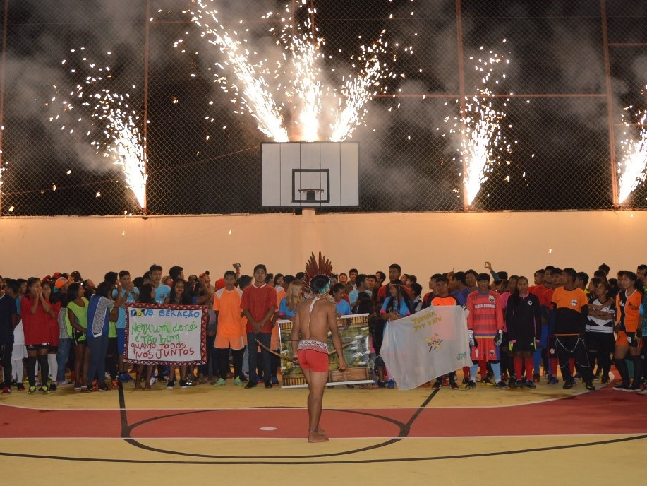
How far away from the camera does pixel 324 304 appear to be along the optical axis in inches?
360

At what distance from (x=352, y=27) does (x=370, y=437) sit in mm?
15303

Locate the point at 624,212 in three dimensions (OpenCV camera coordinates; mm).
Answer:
(7643, -789, 22155)

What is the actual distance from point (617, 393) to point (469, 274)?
2.82 meters

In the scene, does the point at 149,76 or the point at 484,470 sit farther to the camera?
the point at 149,76

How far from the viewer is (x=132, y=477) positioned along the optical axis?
24.8 ft

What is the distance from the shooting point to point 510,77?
2272 centimetres

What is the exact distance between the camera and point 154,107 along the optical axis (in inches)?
876

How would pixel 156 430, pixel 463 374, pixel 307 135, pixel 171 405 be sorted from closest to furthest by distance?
pixel 156 430 < pixel 171 405 < pixel 463 374 < pixel 307 135

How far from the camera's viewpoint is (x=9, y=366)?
1327cm

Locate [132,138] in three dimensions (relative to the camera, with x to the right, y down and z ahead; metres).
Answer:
(-4.95, -2.70, 22.13)

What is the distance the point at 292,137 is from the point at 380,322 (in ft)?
29.6

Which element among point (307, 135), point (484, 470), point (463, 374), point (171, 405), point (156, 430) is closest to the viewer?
point (484, 470)

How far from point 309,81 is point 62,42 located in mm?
6744

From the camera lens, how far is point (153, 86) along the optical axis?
73.3ft

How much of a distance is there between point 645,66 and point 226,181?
11.6 m

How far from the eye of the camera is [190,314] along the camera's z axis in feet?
45.3

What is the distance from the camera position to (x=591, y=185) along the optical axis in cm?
2242

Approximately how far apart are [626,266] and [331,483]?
16679 mm

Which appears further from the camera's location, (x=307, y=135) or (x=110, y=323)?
(x=307, y=135)

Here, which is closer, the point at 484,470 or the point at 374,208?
the point at 484,470

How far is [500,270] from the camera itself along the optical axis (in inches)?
874

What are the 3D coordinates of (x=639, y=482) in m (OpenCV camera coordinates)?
(2.63, 1.99, 7.34)
